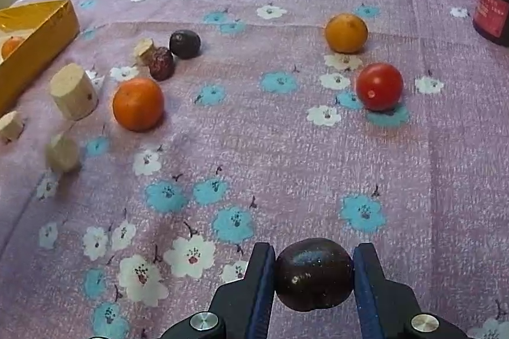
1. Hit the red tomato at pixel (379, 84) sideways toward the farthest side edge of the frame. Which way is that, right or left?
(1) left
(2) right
(1)
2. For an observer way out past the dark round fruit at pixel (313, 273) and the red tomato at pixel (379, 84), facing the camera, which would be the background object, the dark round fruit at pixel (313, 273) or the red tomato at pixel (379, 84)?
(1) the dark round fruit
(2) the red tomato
(1)
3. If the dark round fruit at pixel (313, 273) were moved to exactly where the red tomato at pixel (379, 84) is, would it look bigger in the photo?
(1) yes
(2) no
(2)
